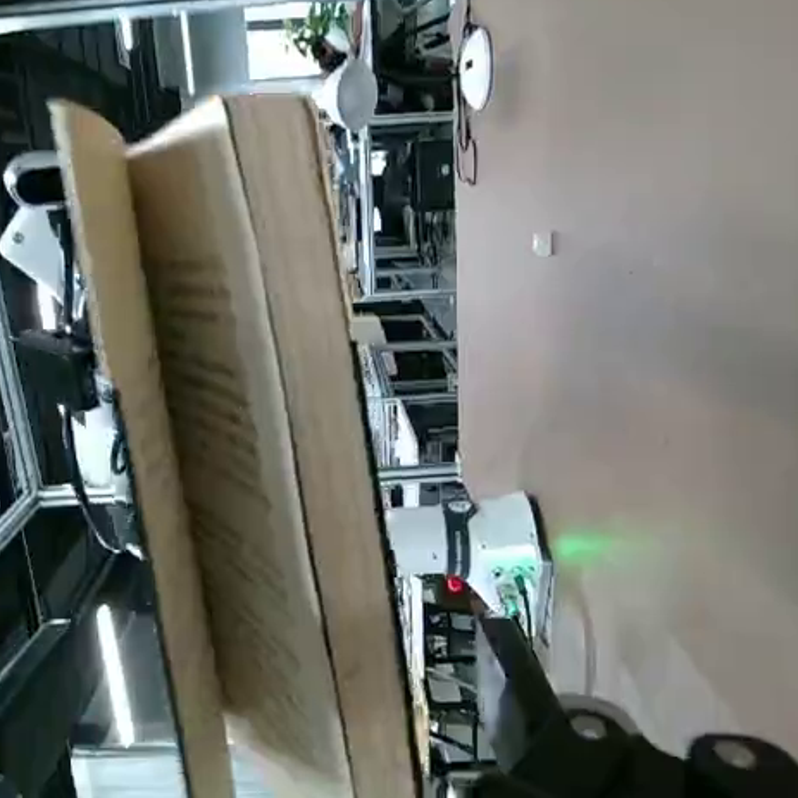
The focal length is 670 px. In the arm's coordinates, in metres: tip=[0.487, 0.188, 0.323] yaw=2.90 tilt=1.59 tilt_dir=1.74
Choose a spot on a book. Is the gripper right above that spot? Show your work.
Book: at (202, 221)
Where the gripper would land: (284, 621)
Offset right in the picture ≈ -0.085 m
Offset up in the picture ≈ -0.036 m, after correcting for the viewing angle (in raw pixels, the point is above the landing spot)
Picture right, in the arm's axes = (cos(yaw), sin(yaw)) = (cos(2.90), sin(2.90)) = (-0.971, 0.239)
Picture up, in the arm's axes = (-sin(yaw), cos(yaw)) = (-0.239, -0.971)
Move = offset right × picture right + offset up × picture up = -0.085 × (-0.971, 0.239) + (-0.036) × (-0.239, -0.971) = (0.091, 0.015) m
New position = tip + move = (0.487, 0.188) + (0.091, 0.015) = (0.578, 0.203) m
Length of the move = √(0.091² + 0.015²) = 0.092 m
Lined up (within 0.02 m)? 0.092 ≥ 0.02, so no
